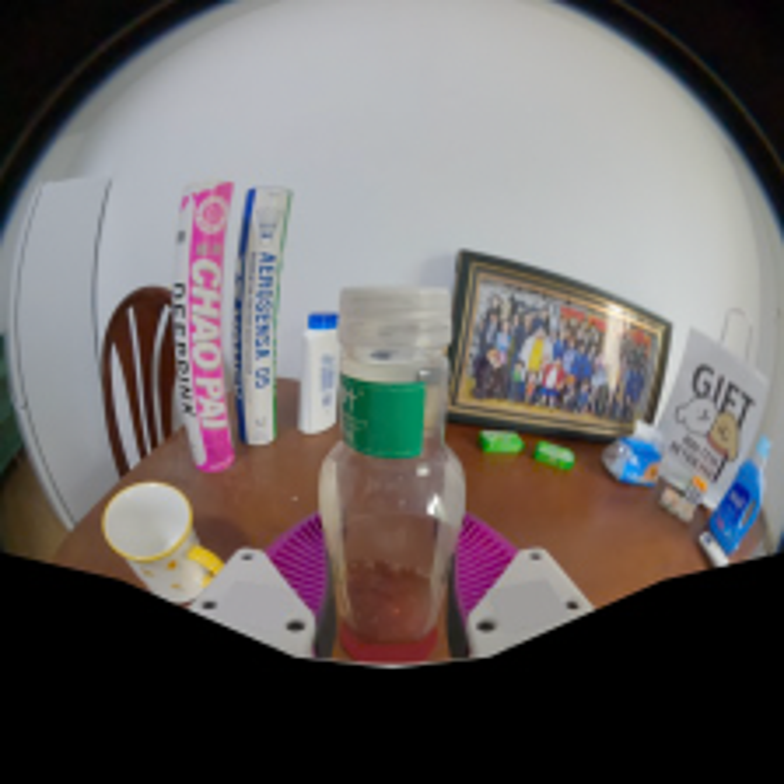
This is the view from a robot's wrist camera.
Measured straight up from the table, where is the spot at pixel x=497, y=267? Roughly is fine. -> 32 cm
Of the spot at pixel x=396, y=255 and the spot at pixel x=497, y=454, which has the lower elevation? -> the spot at pixel x=497, y=454
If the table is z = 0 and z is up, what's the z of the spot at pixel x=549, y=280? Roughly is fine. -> 33 cm
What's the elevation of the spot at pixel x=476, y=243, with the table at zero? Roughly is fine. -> 37 cm
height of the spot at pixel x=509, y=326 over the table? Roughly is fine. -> 21 cm
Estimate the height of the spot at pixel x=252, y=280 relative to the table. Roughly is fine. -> 26 cm
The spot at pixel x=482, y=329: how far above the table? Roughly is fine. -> 20 cm
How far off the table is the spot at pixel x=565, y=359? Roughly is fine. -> 17 cm
